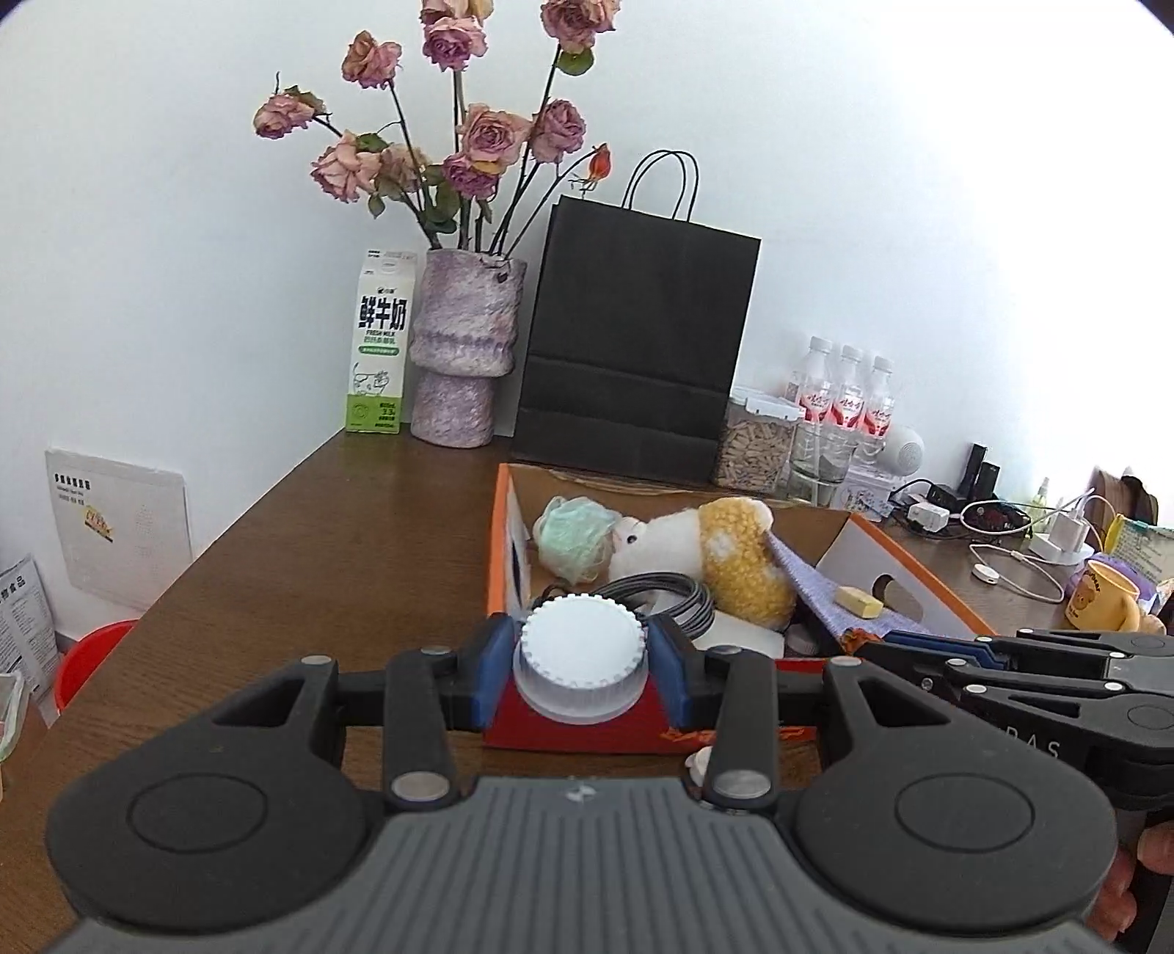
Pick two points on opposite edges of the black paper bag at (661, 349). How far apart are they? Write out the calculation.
Actual size ≈ 25.3 cm
Endpoints: (530, 326), (736, 363)
Size in the image = √((736 - 530)² + (363 - 326)²) = 209 px
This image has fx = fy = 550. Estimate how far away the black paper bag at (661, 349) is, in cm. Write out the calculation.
Distance = focal length · actual size / size in the image = 550 · 25.3 / 209 = 66.6 cm
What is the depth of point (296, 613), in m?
0.311
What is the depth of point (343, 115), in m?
0.587
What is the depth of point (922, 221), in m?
0.685
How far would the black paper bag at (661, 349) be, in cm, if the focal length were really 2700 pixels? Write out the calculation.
Distance = focal length · actual size / size in the image = 2700 · 25.3 / 209 = 326.8 cm
